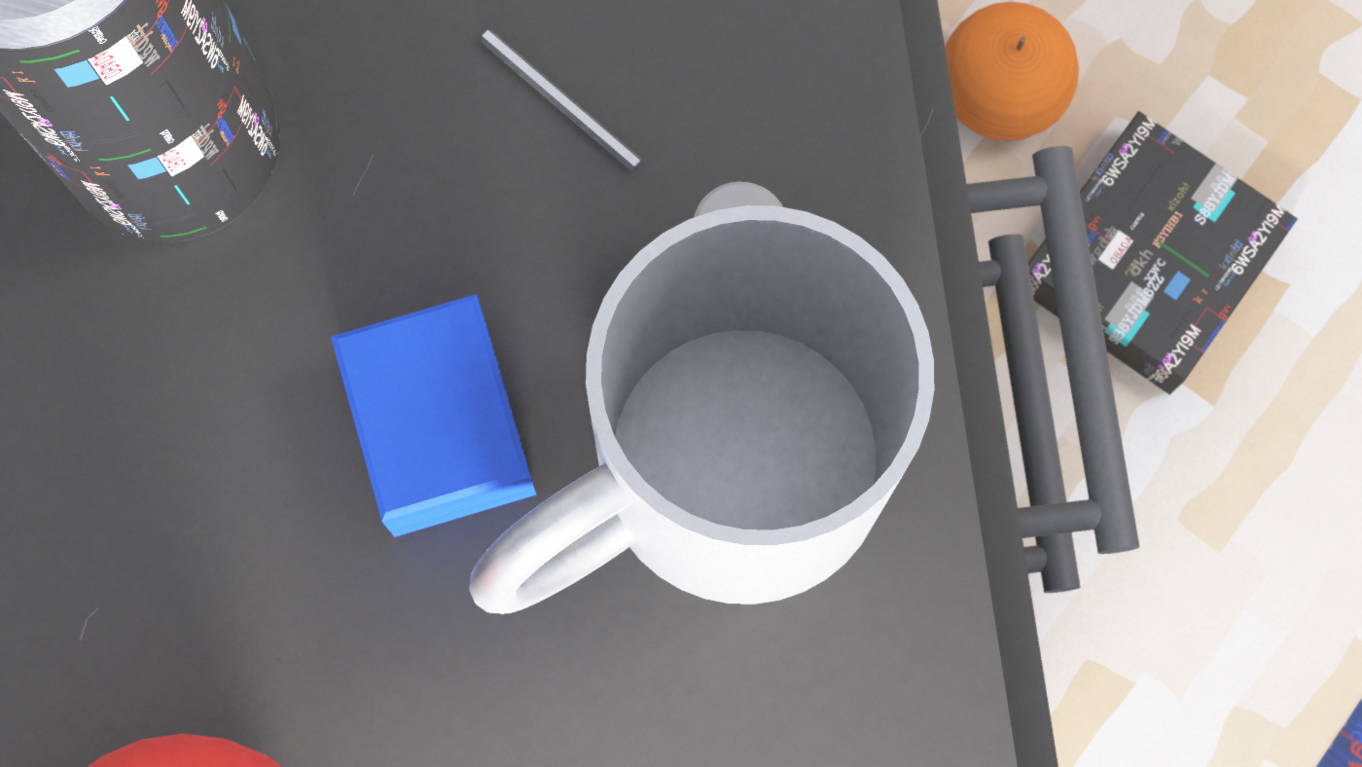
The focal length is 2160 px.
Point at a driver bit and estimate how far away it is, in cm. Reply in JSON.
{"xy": [560, 100], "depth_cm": 52.8}
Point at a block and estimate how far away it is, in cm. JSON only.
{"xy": [433, 416], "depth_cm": 48.8}
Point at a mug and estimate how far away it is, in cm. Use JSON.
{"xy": [734, 415], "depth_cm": 51.1}
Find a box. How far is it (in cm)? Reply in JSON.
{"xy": [1167, 249], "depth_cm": 93.0}
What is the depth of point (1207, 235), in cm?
93.2
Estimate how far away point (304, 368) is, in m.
0.517
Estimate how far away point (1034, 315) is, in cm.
65.0
